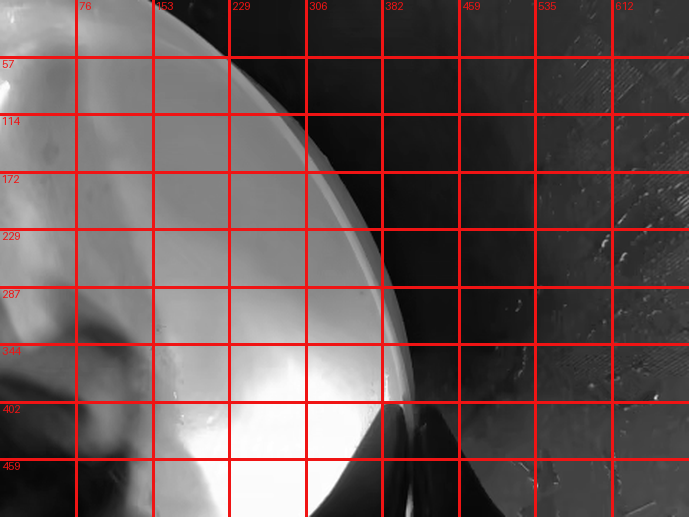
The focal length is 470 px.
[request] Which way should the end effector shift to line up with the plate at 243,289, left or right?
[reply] From what I can see, left.
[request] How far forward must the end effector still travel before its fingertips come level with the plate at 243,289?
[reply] 2.6 cm forward.
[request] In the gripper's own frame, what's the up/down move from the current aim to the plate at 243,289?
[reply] Should be 1.7 cm up.
